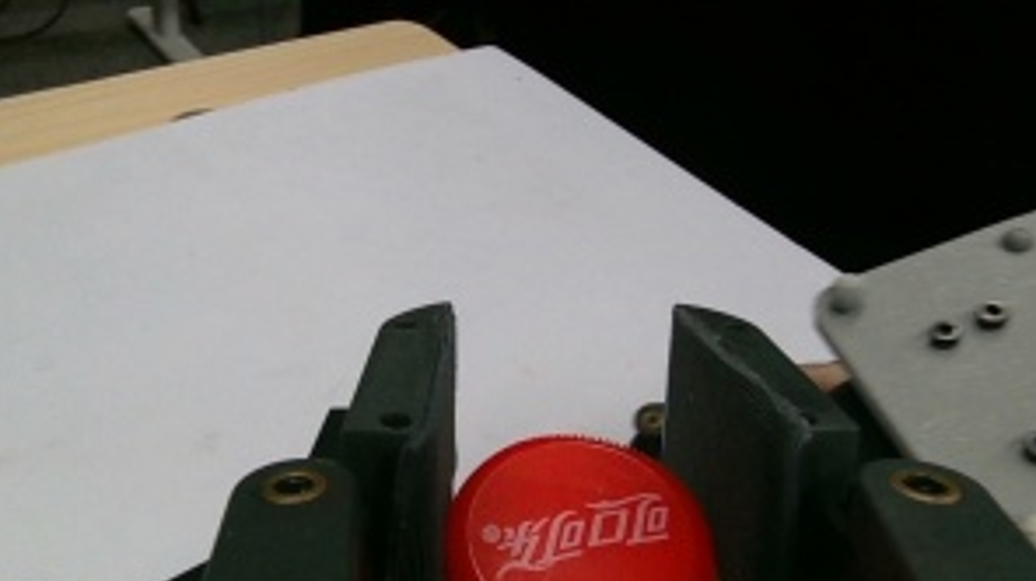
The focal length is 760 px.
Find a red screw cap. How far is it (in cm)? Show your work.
Pixel: (575, 572)
Opposite edges: (449, 577), (715, 577)
Span in the image = 715 - 449 = 266 px
Physical span ≈ 3.1 cm
Distance from the camera = focal length * physical span / span in the image = 760 * 3.1 / 266 = 8.9 cm
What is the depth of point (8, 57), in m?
1.50
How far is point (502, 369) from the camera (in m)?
0.38
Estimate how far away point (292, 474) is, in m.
0.08
